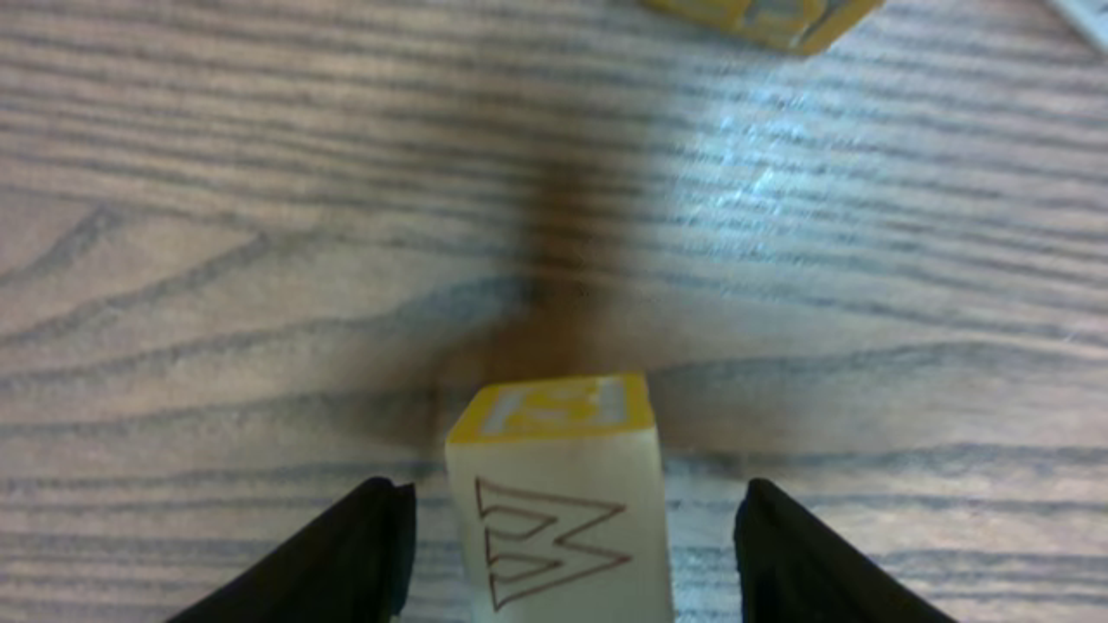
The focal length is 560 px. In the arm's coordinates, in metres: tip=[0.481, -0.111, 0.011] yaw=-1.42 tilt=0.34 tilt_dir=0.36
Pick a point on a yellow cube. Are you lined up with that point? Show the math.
Yellow cube: pixel (798, 26)
Where the gripper would land: (550, 511)
Gap right in the picture ≈ 0.037 m
Gap up in the picture ≈ 0.078 m
Picture right, in the arm's axes = (cos(yaw), sin(yaw)) = (cos(-1.42), sin(-1.42)) = (0.150, -0.989)
Picture up, in the arm's axes = (-sin(yaw), cos(yaw)) = (0.989, 0.150)
Move = gap right · picture right + gap up · picture up = 0.037 · (0.150, -0.989) + 0.078 · (0.989, 0.150) = (0.083, -0.025) m
Target = tip + move = (0.481, -0.111) + (0.083, -0.025) = (0.564, -0.136) m
Distance to move = √(0.083² + (-0.025)²) = 0.087 m
Lined up (within 0.02 m)? 0.087 ≥ 0.02, so no
